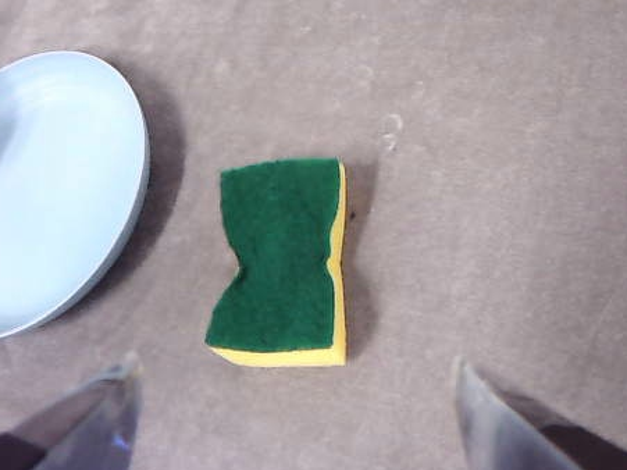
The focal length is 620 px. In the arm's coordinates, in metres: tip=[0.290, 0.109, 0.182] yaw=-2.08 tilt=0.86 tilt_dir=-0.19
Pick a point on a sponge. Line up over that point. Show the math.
Sponge: pixel (278, 317)
Spot straight below the gripper: (425, 466)
Error right in the image ≈ -0.058 m
Error up in the image ≈ 0.064 m
Image right, in the arm's axes = (cos(yaw), sin(yaw)) = (cos(-2.08), sin(-2.08)) = (-0.487, -0.873)
Image up, in the arm's axes = (-sin(yaw), cos(yaw)) = (0.873, -0.487)
Move = error right × image right + error up × image up = -0.058 × (-0.487, -0.873) + 0.064 × (0.873, -0.487) = (0.084, 0.019) m
Goal = tip + move = (0.290, 0.109) + (0.084, 0.019) = (0.374, 0.128) m
Length of the move = √(0.084² + 0.019²) = 0.086 m
Lined up to begin with (within 0.02 m)? 0.086 ≥ 0.02, so no
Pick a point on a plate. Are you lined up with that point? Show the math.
Plate: pixel (6, 235)
Spot straight below the gripper: (425, 466)
Error right in the image ≈ -0.260 m
Error up in the image ≈ 0.150 m
Image right, in the arm's axes = (cos(yaw), sin(yaw)) = (cos(-2.08), sin(-2.08)) = (-0.487, -0.873)
Image up, in the arm's axes = (-sin(yaw), cos(yaw)) = (0.873, -0.487)
Move = error right × image right + error up × image up = -0.260 × (-0.487, -0.873) + 0.150 × (0.873, -0.487) = (0.258, 0.154) m
Goal = tip + move = (0.290, 0.109) + (0.258, 0.154) = (0.548, 0.263) m
Length of the move = √(0.258² + 0.154²) = 0.300 m
Lined up (within 0.02 m)? 0.300 ≥ 0.02, so no
